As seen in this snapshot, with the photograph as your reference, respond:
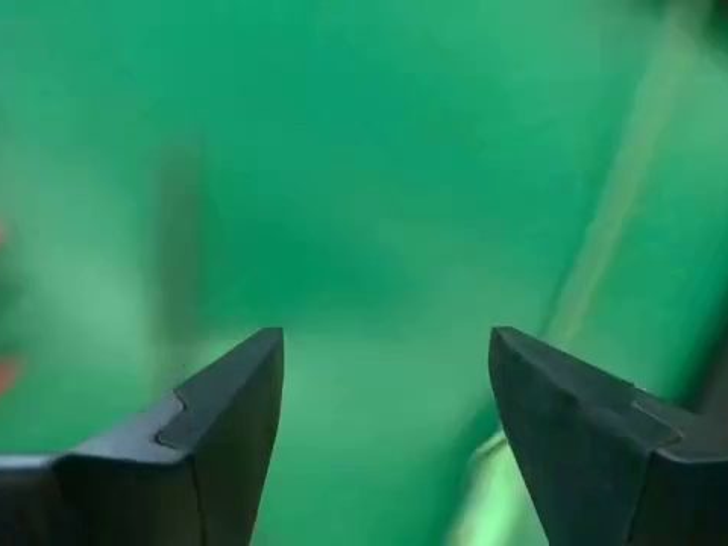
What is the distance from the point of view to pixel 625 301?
22.9 centimetres

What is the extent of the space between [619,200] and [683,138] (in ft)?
0.139

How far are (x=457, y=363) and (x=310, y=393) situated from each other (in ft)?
0.213

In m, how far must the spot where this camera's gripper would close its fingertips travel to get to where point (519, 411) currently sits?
0.028

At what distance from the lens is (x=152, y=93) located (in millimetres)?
185

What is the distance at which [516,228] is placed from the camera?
0.216 m

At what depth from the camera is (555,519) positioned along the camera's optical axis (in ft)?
0.273

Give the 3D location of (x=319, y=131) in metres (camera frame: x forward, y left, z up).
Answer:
(0.198, 0.018, 0.057)

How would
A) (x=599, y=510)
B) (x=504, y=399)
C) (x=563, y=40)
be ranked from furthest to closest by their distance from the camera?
1. (x=563, y=40)
2. (x=504, y=399)
3. (x=599, y=510)

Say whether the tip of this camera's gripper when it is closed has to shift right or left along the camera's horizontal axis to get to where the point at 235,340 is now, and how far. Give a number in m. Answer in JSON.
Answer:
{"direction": "left", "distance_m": 0.060}

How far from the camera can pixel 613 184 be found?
223 mm

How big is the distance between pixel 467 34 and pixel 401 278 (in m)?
0.106

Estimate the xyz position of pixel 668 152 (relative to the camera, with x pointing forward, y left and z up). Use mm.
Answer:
(226, -138, 55)

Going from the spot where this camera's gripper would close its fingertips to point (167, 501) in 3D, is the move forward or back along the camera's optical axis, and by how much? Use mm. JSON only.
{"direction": "back", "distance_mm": 60}

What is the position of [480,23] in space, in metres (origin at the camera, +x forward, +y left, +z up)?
(0.206, -0.049, 0.105)

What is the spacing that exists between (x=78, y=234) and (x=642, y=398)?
190 mm

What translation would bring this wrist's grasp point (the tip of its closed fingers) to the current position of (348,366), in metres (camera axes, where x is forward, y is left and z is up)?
(0.099, 0.015, -0.021)

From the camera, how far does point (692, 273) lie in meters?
0.233

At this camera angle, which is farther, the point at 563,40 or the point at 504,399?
the point at 563,40

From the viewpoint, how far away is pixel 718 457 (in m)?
0.056

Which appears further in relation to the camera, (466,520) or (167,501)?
(466,520)

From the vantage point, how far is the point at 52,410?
188 millimetres

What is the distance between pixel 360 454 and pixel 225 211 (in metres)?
0.117

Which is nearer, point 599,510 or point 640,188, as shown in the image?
point 599,510

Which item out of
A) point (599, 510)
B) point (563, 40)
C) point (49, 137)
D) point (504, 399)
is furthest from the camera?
point (563, 40)

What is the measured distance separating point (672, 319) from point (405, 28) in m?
0.180

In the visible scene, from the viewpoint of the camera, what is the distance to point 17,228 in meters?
0.181
